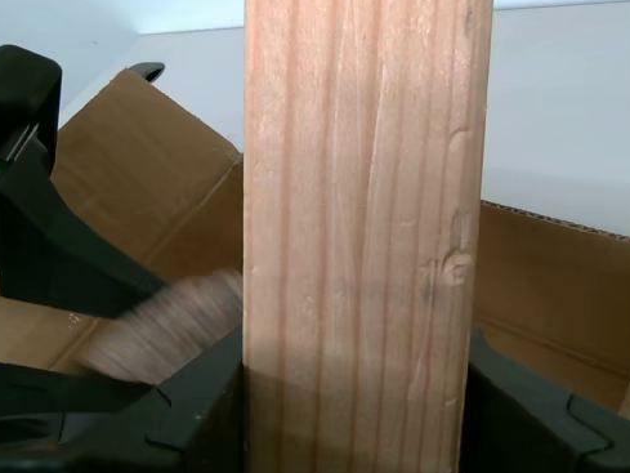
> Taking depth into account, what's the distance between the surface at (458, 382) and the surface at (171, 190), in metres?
The distance of the surface at (458, 382) from the surface at (171, 190) is about 0.232 m.
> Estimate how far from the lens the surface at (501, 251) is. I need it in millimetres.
The surface at (501, 251) appears at a camera distance of 236 mm.
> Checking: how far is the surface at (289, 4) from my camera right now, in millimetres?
Looking through the camera, the surface at (289, 4) is about 74 mm away.
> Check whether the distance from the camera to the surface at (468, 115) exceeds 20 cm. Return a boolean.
False
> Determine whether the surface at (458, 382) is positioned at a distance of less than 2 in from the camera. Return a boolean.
False
